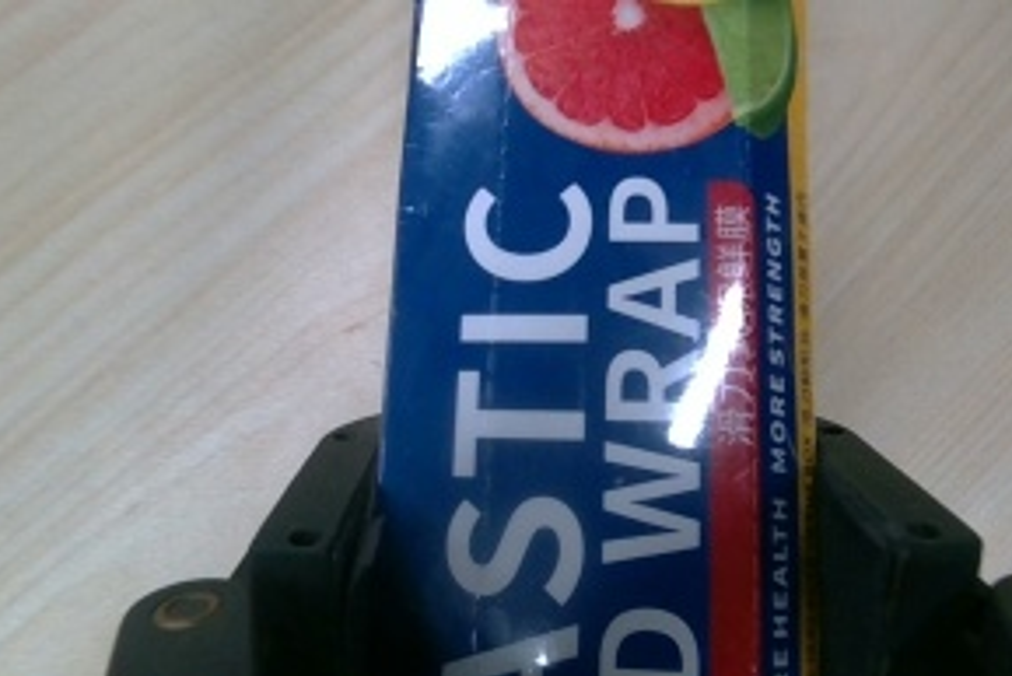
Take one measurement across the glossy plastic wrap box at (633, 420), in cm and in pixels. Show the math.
Actual size: about 4.8 cm
Endpoints: (386, 420), (810, 420)
Size in the image = 810 - 386 = 424 px
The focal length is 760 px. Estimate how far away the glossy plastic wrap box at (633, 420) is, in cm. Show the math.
Depth = focal length * actual size / size in the image = 760 * 4.8 / 424 = 8.6 cm
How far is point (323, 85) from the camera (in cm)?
15.5
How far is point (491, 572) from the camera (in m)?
0.08
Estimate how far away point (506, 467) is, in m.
0.08
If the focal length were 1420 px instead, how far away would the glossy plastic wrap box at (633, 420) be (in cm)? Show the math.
Depth = focal length * actual size / size in the image = 1420 * 4.8 / 424 = 16.1 cm
